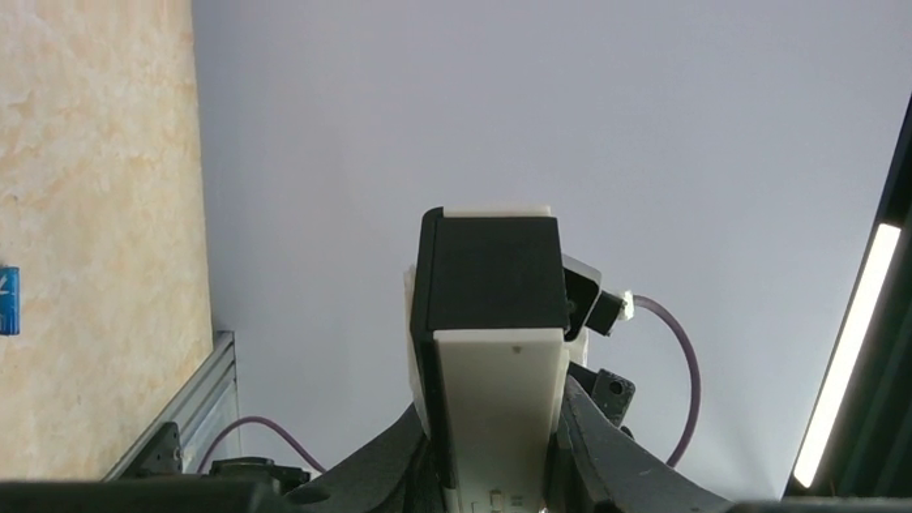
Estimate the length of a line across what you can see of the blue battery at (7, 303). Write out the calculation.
Physical span ≈ 4.2 cm
Endpoints: (7, 266), (7, 334)
Span in pixels = 334 - 266 = 68 px
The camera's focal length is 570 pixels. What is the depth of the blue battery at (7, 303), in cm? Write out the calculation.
Depth = focal length × physical span / span in pixels = 570 × 4.2 / 68 = 35.2 cm
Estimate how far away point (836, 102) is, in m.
0.78
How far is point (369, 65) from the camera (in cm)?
69.2
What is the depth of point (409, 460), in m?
0.09
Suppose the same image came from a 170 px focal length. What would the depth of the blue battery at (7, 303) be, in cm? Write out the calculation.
Depth = focal length × physical span / span in pixels = 170 × 4.2 / 68 = 10.5 cm
